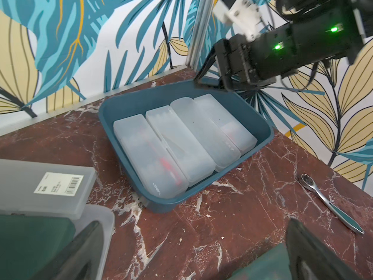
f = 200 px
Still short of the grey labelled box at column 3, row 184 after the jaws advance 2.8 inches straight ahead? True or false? true
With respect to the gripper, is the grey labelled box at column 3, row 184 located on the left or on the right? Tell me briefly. That's left.
